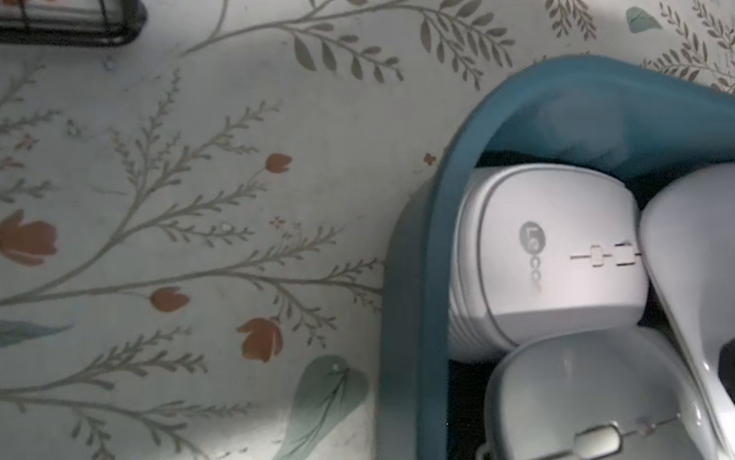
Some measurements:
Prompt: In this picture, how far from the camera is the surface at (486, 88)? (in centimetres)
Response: 17.0 centimeters

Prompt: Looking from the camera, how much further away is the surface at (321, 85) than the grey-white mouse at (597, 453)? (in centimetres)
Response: 4.5 centimeters

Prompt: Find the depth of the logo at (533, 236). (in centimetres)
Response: 13.1 centimeters

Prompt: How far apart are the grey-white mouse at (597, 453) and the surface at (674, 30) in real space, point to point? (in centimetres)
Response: 19.0 centimeters

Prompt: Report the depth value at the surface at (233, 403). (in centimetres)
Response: 13.8 centimeters

